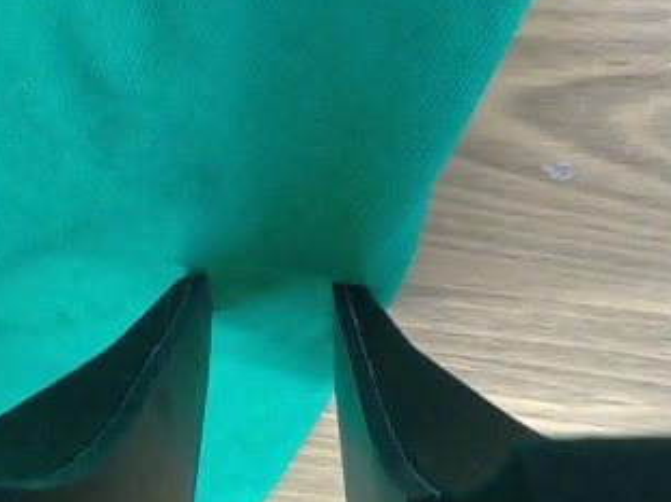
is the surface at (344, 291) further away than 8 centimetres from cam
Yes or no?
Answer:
yes
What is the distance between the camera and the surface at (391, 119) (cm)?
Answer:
Somewhere near 11.6 centimetres.
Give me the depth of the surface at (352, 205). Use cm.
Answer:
Maybe 13.0 centimetres.
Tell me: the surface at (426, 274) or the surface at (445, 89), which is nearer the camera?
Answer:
The surface at (445, 89).
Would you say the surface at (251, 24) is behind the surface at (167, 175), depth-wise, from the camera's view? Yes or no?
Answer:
no
